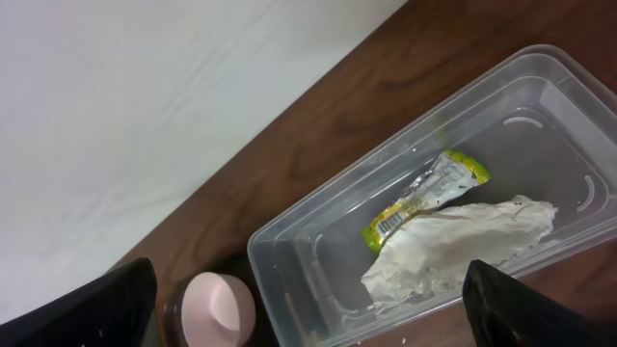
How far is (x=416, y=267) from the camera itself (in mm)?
305

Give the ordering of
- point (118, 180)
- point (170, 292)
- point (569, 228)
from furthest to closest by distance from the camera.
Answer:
point (170, 292) → point (118, 180) → point (569, 228)

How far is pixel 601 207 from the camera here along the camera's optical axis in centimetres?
25.8

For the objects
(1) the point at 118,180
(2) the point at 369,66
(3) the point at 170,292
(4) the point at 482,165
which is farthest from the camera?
(3) the point at 170,292

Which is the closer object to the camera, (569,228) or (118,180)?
(569,228)

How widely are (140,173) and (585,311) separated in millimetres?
521

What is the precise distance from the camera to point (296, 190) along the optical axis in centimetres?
43.5

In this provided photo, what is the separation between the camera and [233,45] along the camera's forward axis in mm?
331

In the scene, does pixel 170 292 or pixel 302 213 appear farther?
pixel 170 292

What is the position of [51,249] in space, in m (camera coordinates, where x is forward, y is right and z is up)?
(0.524, -0.430, -0.131)

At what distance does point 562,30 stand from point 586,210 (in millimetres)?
166

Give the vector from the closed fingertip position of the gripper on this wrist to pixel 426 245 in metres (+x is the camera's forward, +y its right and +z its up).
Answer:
(0.204, 0.116, -0.035)

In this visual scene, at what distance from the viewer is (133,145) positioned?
0.395 m

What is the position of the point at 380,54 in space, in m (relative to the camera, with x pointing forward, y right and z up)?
(0.387, 0.093, 0.146)

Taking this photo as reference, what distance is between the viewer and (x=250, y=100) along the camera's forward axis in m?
0.415

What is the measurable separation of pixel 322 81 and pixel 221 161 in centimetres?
20.8

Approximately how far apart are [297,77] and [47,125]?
0.283 metres

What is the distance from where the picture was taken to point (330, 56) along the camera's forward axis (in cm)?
40.3

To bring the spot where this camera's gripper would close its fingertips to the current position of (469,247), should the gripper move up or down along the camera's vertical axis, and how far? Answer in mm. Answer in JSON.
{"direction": "down", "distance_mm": 35}

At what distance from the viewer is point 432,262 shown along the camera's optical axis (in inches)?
11.81

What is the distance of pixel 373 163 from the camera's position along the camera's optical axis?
0.289 m

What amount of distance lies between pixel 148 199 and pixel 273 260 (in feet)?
0.895

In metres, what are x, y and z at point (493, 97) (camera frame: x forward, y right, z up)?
(0.260, 0.157, 0.062)

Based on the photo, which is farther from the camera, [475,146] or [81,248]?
[81,248]

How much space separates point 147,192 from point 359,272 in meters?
0.353

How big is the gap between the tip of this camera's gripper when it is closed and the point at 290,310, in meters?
0.319

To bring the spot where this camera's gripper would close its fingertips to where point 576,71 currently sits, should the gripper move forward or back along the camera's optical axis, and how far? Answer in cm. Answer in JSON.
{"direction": "forward", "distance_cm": 11.5}
